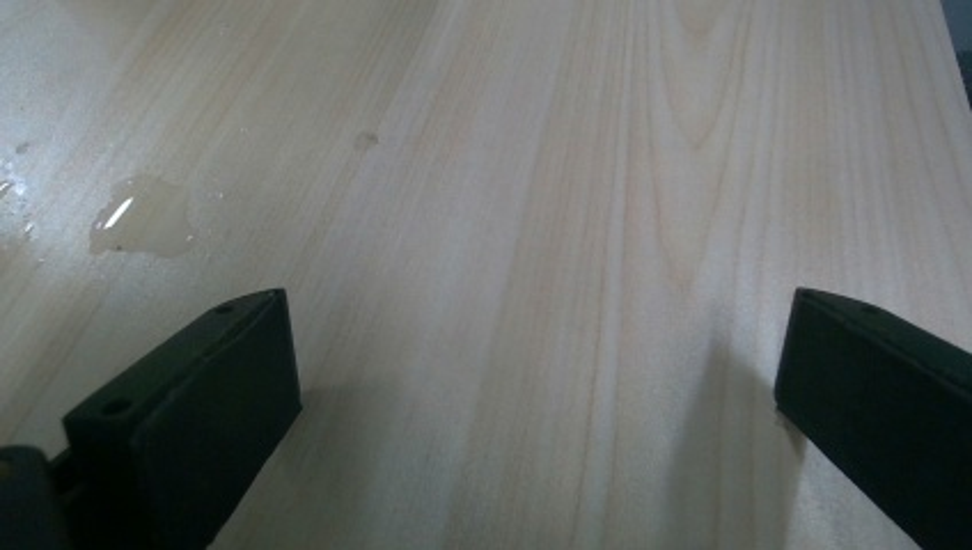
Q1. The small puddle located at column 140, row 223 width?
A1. 0.021 metres

